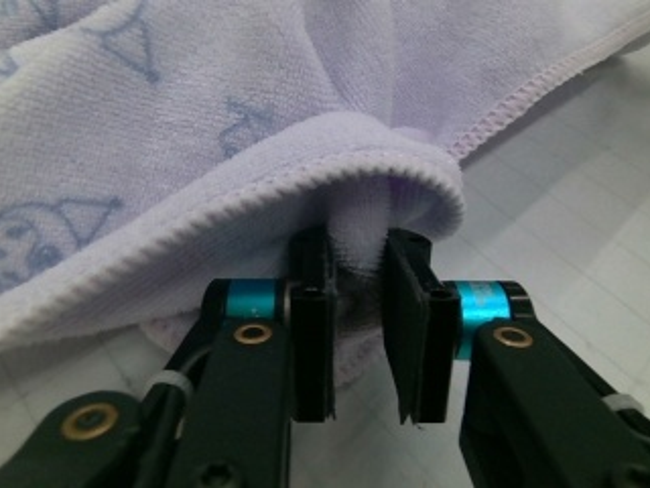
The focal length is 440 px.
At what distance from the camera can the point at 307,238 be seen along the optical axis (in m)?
0.091

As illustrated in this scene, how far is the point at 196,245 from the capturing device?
0.081 m

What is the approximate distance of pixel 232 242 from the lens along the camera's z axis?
86 millimetres

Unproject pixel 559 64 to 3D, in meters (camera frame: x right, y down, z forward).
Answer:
(0.070, -0.054, 0.133)

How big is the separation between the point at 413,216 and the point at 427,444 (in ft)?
0.175

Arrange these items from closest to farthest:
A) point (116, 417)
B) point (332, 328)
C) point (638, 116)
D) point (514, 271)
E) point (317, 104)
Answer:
point (116, 417)
point (332, 328)
point (317, 104)
point (514, 271)
point (638, 116)

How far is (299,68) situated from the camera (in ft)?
0.310

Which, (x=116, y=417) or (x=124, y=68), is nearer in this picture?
(x=116, y=417)

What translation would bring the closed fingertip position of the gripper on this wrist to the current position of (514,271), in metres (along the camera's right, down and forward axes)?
(0.051, 0.001, 0.020)

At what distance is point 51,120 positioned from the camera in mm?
82

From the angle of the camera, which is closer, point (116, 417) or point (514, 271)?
point (116, 417)

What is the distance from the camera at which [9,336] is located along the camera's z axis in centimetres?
6.9

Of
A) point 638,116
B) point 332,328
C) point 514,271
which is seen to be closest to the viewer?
point 332,328

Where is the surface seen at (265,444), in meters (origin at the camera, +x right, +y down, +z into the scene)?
(-0.007, 0.022, 0.049)

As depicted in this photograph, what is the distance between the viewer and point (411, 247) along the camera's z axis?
90mm

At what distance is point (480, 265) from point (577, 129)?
8.5cm

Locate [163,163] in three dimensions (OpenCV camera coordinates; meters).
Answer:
(-0.033, -0.016, 0.089)

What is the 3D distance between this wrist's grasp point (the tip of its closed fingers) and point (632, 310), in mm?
86

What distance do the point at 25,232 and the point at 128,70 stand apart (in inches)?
1.47

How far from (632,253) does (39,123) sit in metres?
0.167

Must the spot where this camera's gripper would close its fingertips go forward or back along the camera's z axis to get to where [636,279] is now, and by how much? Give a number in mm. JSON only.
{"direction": "forward", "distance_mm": 24}

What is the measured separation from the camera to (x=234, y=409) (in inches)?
2.09

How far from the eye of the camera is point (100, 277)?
2.78 inches

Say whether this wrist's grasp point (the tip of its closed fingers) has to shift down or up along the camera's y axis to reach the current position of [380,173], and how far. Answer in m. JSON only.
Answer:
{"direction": "up", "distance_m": 0.020}

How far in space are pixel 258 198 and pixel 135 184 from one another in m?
0.030

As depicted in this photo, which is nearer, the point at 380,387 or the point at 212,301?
the point at 212,301

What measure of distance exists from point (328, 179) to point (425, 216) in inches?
1.27
